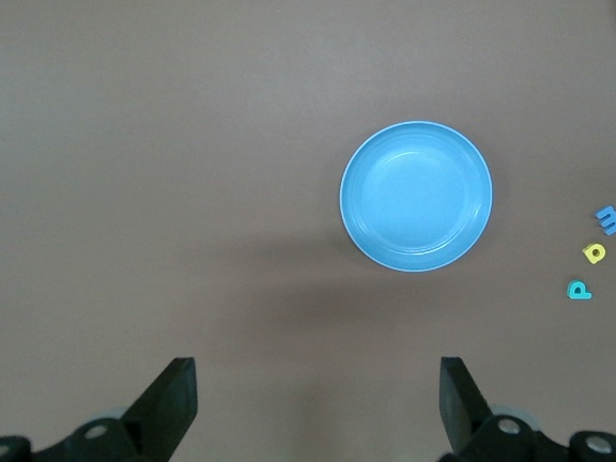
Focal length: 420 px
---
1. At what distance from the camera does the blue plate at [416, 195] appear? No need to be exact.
roughly 55 centimeters
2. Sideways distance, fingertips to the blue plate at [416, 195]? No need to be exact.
right 10 centimeters
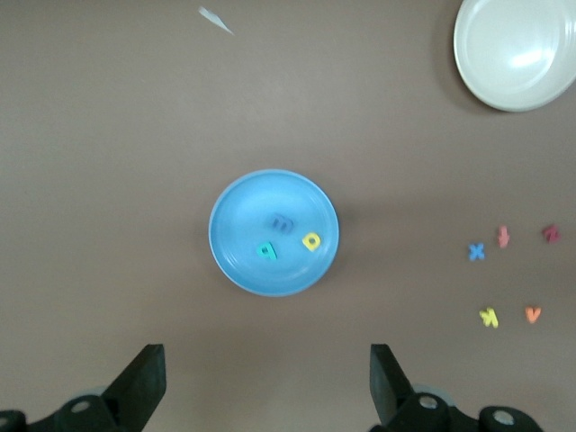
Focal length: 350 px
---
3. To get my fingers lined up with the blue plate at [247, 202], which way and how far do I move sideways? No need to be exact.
left 6 centimeters
